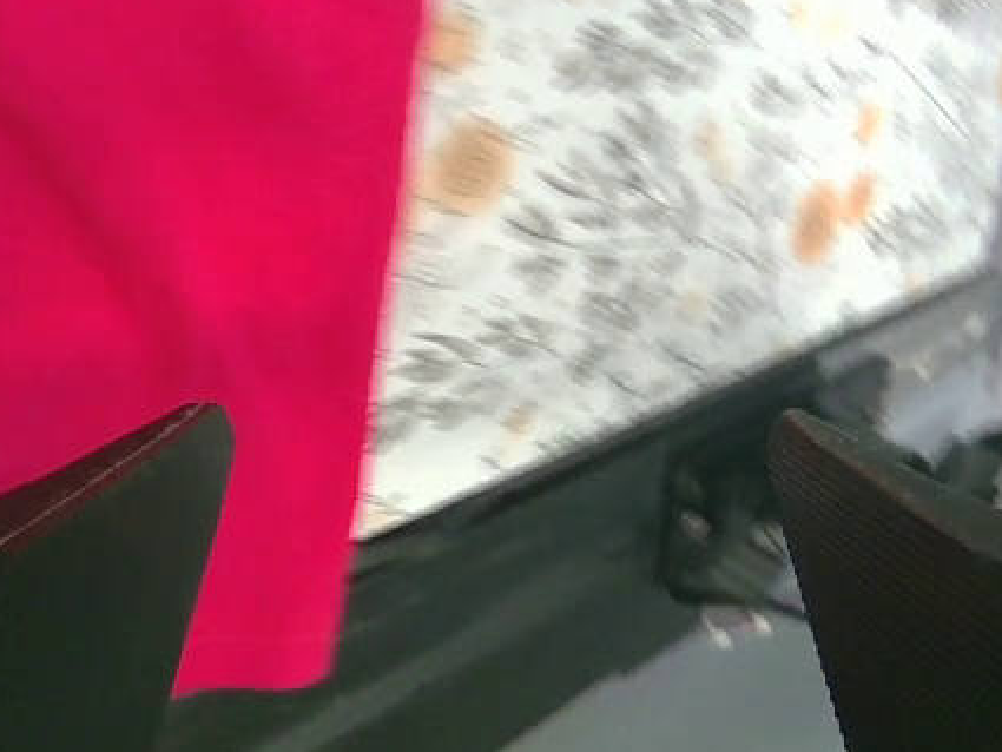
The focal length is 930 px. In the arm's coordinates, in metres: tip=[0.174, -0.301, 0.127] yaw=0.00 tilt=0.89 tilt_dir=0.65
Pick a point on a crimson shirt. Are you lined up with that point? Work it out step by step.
Crimson shirt: pixel (50, 100)
Spot straight below the gripper: (179, 273)
Gap right in the image ≈ -0.023 m
Gap up in the image ≈ 0.044 m
Image right, in the arm's axes = (cos(yaw), sin(yaw)) = (cos(0.00), sin(0.00)) = (1.000, 0.000)
Image up, in the arm's axes = (-sin(yaw), cos(yaw)) = (0.000, 1.000)
Move = gap right * image right + gap up * image up = -0.023 * (1.000, 0.000) + 0.044 * (0.000, 1.000) = (-0.023, 0.044) m
Target = tip + move = (0.174, -0.301) + (-0.023, 0.044) = (0.151, -0.257) m
Length of the move = sqrt((-0.023)^2 + 0.044^2) = 0.050 m
Lined up (within 0.02 m)? 0.050 >= 0.02, so no
